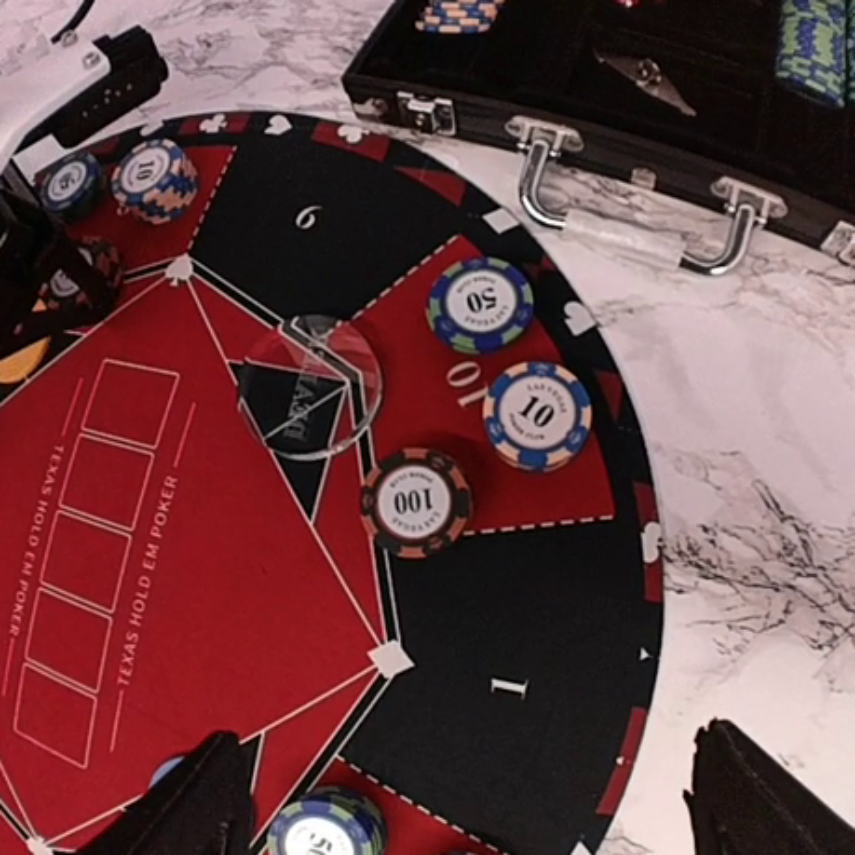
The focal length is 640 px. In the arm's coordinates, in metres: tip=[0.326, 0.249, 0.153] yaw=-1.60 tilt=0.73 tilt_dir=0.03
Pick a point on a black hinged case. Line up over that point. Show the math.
Black hinged case: at (842, 181)
Spot straight below the gripper: (490, 682)
Error right in the picture ≈ 0.175 m
Error up in the picture ≈ 0.209 m
Picture right, in the arm's axes = (cos(yaw), sin(yaw)) = (cos(-1.60), sin(-1.60)) = (-0.029, -1.000)
Picture up, in the arm's axes = (-sin(yaw), cos(yaw)) = (1.000, -0.029)
Move = error right × picture right + error up × picture up = 0.175 × (-0.029, -1.000) + 0.209 × (1.000, -0.029) = (0.204, -0.181) m
Goal = tip + move = (0.326, 0.249) + (0.204, -0.181) = (0.530, 0.068) m
Length of the move = √(0.204² + (-0.181)²) = 0.273 m
Lined up to begin with (within 0.02 m)? 0.273 ≥ 0.02, so no
